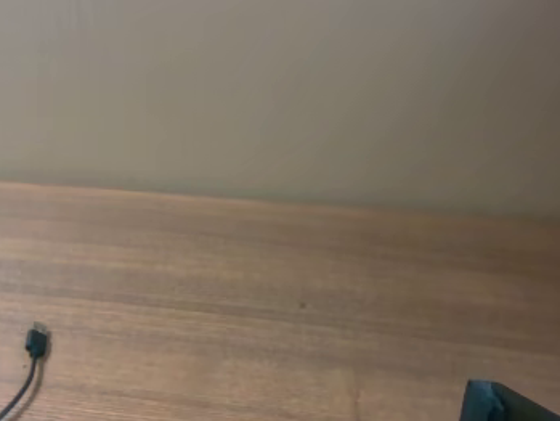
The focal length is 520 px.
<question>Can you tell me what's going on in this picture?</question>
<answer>A mostly bare wood-grain surface meets a plain greyish wall, with a dark cable end lying at the lower left and a dark object poking in at the lower right.</answer>
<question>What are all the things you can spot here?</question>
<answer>A wood-grain surface, a plain greyish wall, a dark cable with a connector, and part of a dark object at the bottom right corner.</answer>
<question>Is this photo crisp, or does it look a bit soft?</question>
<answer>It looks rather soft and slightly blurry.</answer>
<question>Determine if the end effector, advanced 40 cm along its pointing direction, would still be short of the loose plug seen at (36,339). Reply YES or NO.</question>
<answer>NO.</answer>
